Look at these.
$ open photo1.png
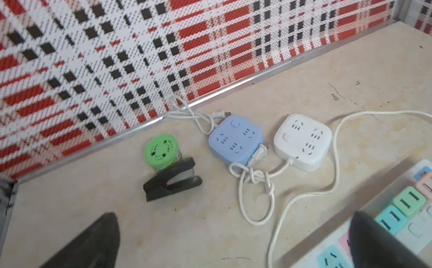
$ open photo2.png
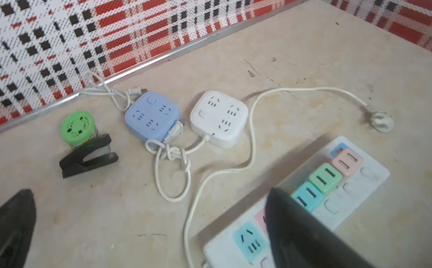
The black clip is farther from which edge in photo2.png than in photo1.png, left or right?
right

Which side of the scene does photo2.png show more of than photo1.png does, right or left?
right

